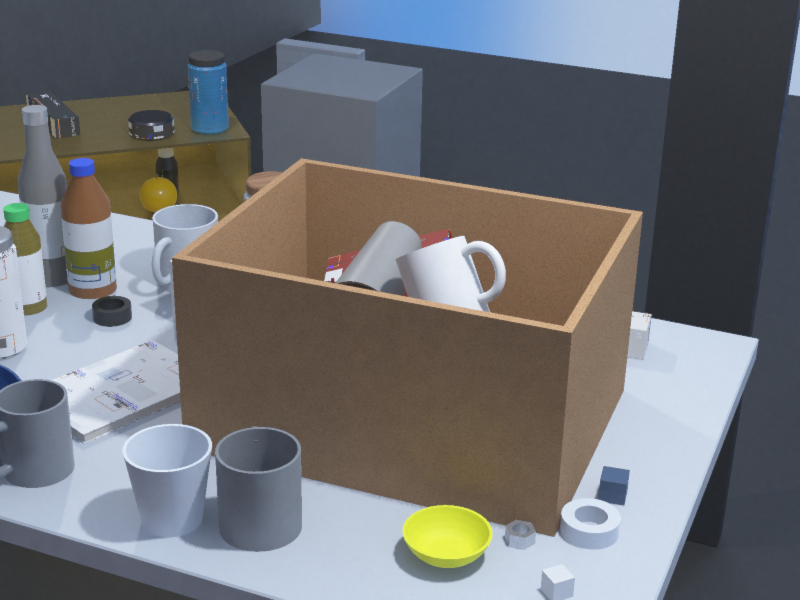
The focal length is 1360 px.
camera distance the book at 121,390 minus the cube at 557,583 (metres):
0.30
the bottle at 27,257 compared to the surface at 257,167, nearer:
bottle at 27,257
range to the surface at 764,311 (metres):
3.80
